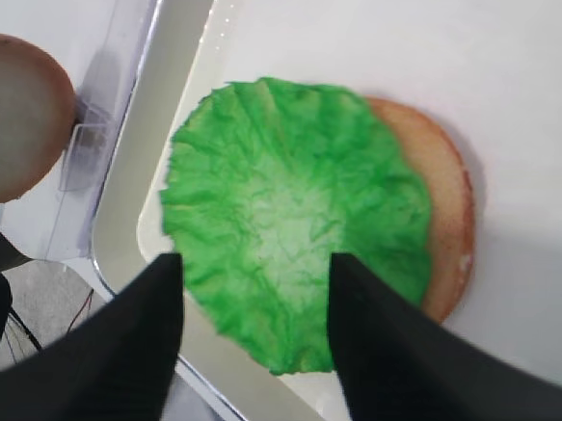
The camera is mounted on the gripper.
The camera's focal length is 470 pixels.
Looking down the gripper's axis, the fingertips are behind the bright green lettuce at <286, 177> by 7 centimeters.
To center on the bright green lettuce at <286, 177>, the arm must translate right.
